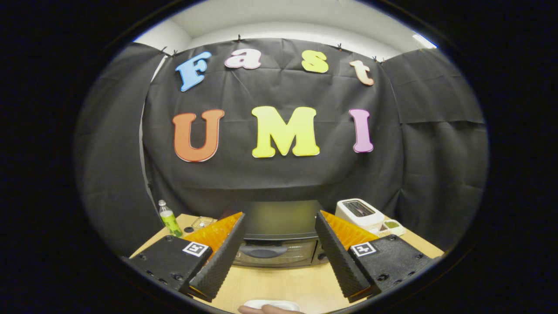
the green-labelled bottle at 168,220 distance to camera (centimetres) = 36.9
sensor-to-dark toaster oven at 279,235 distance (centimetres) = 29.0
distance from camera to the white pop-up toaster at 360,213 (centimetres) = 40.7
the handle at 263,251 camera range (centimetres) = 25.0
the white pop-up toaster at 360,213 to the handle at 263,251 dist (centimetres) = 34.5
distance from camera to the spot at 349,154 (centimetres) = 72.1
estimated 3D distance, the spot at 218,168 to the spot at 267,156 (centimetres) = 25.0
